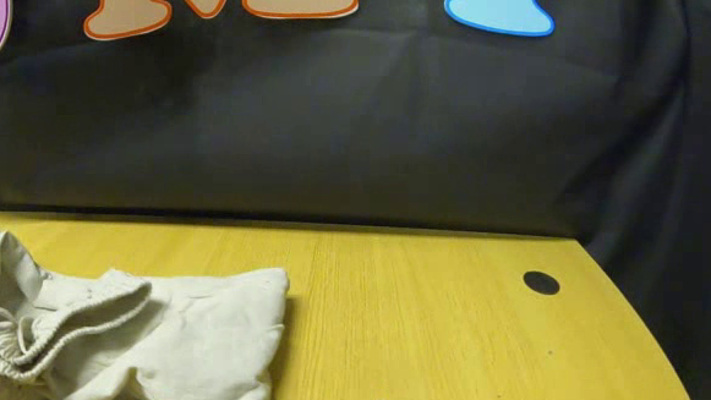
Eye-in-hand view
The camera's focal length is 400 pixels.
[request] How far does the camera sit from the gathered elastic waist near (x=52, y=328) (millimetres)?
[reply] 214 mm or so.
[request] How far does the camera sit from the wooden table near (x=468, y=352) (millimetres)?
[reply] 365 mm or so.
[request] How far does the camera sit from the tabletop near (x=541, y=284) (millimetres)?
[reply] 494 mm or so.
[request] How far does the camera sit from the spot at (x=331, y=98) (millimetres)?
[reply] 500 mm or so.
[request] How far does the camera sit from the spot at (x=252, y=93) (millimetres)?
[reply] 489 mm or so.
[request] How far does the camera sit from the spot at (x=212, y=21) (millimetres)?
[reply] 433 mm or so.
